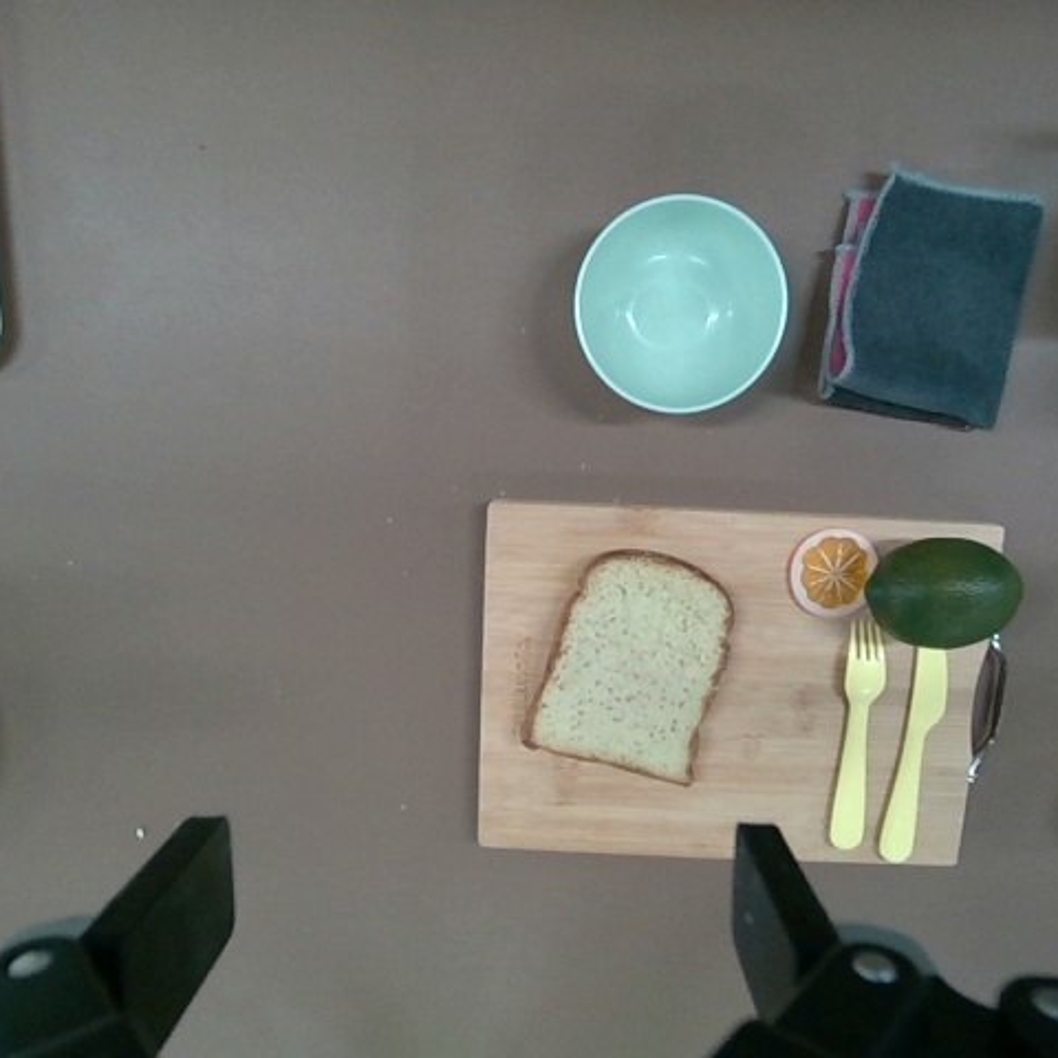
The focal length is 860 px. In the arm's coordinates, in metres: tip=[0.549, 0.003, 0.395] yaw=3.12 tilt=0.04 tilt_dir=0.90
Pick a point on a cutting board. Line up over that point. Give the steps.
Cutting board: pixel (770, 737)
Going straight down, the gripper lands at: (539, 536)
Gap right in the picture: about 0.152 m
Gap up in the picture: about -0.138 m
Picture right, in the arm's axes = (cos(yaw), sin(yaw)) = (cos(3.12), sin(3.12)) = (-1.000, 0.022)
Picture up, in the arm's axes = (-sin(yaw), cos(yaw)) = (-0.022, -1.000)
Move = gap right * picture right + gap up * picture up = 0.152 * (-1.000, 0.022) + (-0.138) * (-0.022, -1.000) = (-0.149, 0.141) m
New position = tip + move = (0.549, 0.003) + (-0.149, 0.141) = (0.400, 0.144) m
Length of the move = sqrt((-0.149)^2 + 0.141^2) = 0.205 m
Already lined up (within 0.02 m)? 0.205 >= 0.02, so no
